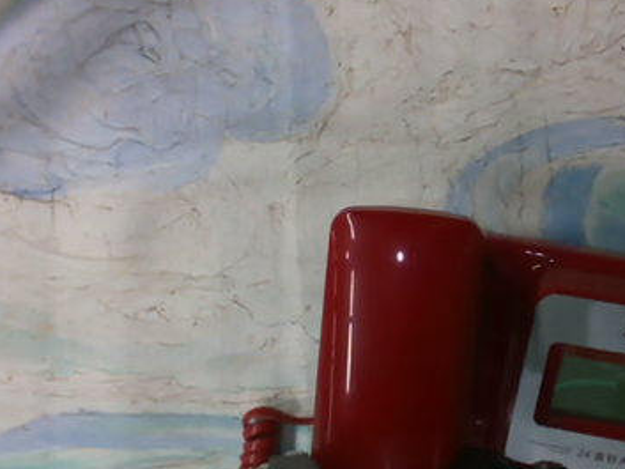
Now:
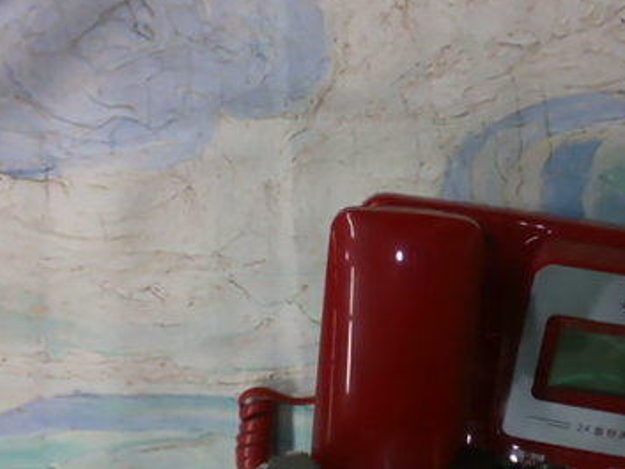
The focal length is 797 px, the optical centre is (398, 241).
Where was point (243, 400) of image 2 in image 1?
[247, 420]
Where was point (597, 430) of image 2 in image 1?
[597, 456]
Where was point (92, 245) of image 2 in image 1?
[98, 265]
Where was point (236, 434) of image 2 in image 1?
[240, 453]
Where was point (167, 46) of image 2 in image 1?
[173, 70]
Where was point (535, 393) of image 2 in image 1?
[537, 419]
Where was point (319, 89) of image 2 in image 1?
[323, 113]
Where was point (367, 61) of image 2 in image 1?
[371, 85]
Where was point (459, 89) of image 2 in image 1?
[461, 114]
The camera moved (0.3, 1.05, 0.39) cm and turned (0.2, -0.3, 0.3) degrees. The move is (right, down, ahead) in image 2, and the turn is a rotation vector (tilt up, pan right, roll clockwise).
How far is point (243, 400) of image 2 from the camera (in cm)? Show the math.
Same point in image 1: (247, 420)
Lens distortion: small
Corrected for the turn = (247, 420) rotated by (-0.2, 0.3, -0.3) degrees = (252, 424)
Parallax in y = 424 - 400 = 24 px
Pixels from centre = 424 - 241 = 183 px
Depth = (focal length * move down - pixels from centre * move ahead) / parallax = (797 * 1.05 - 183 * 0.39) / 24 = (836.85 - 71.37) / 24 = 765.48 / 24 = 31.9 cm
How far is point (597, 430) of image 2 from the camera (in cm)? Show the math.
Same point in image 1: (597, 456)
Lens distortion: small
Corrected for the turn = (597, 456) rotated by (-0.2, 0.3, -0.3) degrees = (603, 458)
Parallax in y = 458 - 430 = 28 px
Pixels from centre = 458 - 241 = 217 px
Depth = (focal length * move down - pixels from centre * move ahead) / parallax = (797 * 1.05 - 217 * 0.39) / 28 = (836.85 - 84.63) / 28 = 752.22 / 28 = 26.9 cm
